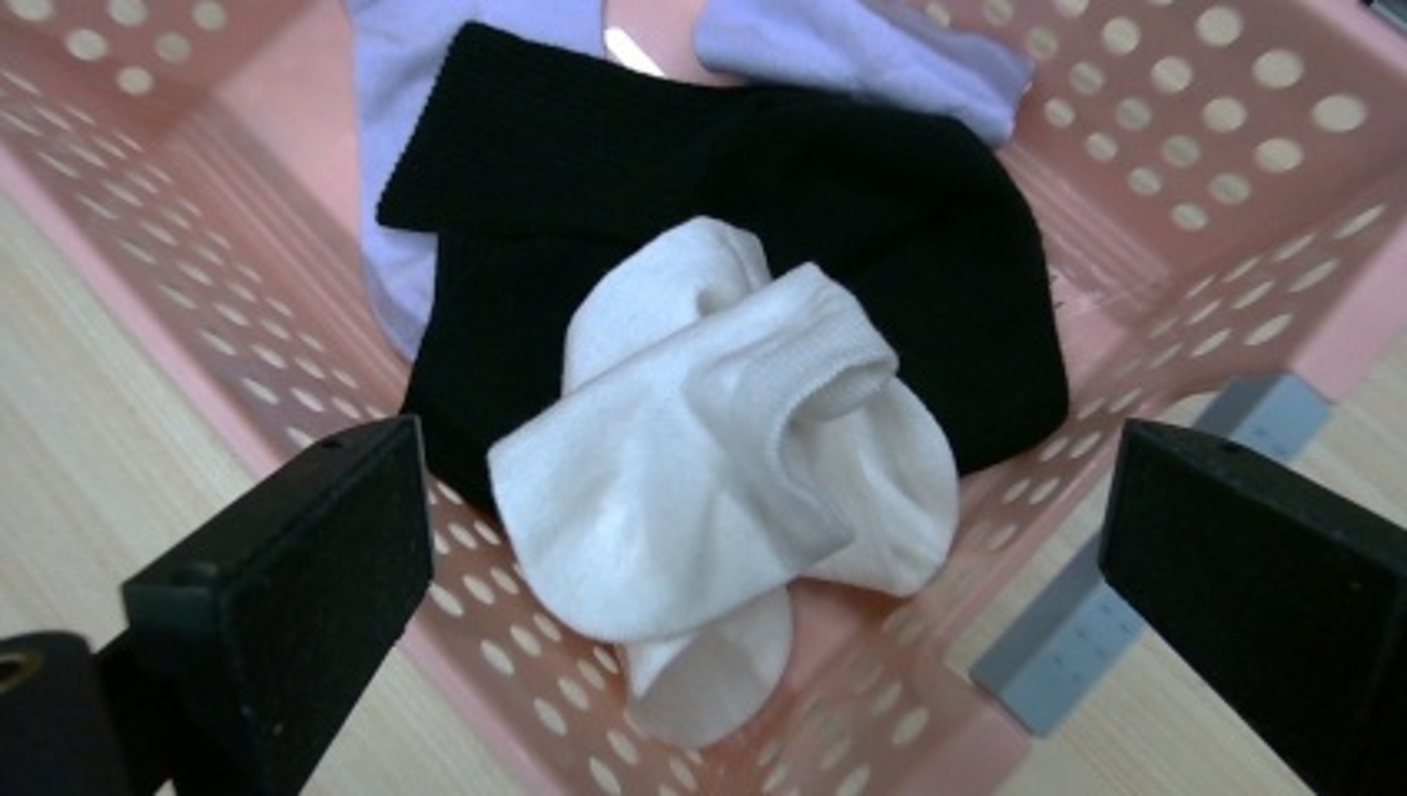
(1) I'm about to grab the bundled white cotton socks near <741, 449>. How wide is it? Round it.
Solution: 9 centimetres
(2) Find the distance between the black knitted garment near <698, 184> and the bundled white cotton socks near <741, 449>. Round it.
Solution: 8 centimetres
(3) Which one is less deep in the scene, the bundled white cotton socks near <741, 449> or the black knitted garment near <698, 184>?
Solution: The bundled white cotton socks
